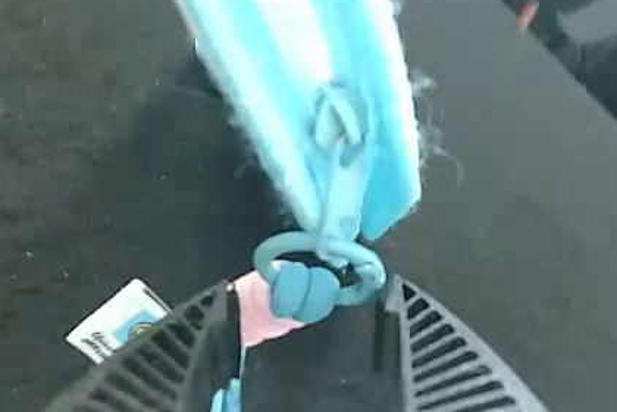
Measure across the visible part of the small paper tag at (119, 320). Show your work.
Physical size ≈ 3.1 cm
Endpoints: (80, 351), (155, 293)
Size in pixels = √((155 - 80)² + (351 - 293)²) = 95 px
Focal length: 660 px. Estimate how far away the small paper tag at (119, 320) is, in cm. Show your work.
Depth = focal length × physical size / size in pixels = 660 × 3.1 / 95 = 21.5 cm
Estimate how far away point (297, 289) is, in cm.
12.5
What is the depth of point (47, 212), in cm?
23.9
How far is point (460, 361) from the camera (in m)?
0.106
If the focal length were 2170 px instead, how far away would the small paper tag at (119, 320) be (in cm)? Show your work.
Depth = focal length × physical size / size in pixels = 2170 × 3.1 / 95 = 70.8 cm
